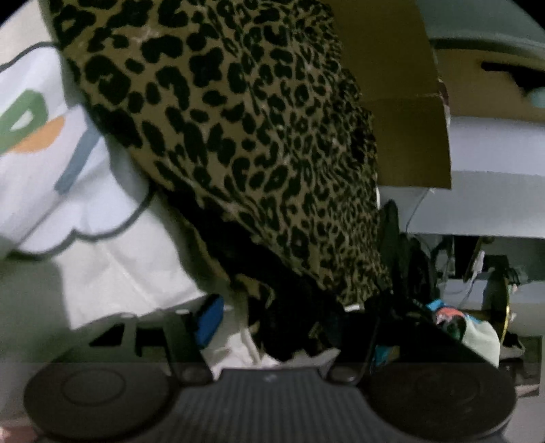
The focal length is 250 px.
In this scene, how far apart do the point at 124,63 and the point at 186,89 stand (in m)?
0.042

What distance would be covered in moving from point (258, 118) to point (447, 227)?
26.66 inches

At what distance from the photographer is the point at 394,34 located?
1.140 feet

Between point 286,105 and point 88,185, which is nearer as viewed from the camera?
point 88,185

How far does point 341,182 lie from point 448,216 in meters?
0.481

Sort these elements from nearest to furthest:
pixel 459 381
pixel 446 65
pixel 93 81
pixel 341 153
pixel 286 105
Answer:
pixel 459 381 < pixel 93 81 < pixel 286 105 < pixel 341 153 < pixel 446 65

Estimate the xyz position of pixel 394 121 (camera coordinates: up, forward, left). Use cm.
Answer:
(24.5, 46.0, -25.8)

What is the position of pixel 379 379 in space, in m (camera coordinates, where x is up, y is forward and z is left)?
(-0.035, 0.052, -0.026)

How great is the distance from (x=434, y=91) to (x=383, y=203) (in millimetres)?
327

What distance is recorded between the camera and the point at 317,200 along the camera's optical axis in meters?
0.260

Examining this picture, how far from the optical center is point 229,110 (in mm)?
148

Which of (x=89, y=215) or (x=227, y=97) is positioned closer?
(x=89, y=215)

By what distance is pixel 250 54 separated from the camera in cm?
16.8

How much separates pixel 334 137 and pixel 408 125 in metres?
0.283

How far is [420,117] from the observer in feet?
1.383

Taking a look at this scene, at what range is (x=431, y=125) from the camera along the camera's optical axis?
417 mm

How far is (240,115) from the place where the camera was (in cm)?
15.5

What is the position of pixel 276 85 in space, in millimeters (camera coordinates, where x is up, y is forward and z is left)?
(130, 193, -2)

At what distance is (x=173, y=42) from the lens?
102mm

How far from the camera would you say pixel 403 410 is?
0.132 ft

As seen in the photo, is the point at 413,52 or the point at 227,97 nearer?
the point at 227,97

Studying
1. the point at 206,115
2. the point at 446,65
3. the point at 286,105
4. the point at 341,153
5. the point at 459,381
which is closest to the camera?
the point at 459,381

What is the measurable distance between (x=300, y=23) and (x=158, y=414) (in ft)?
1.162
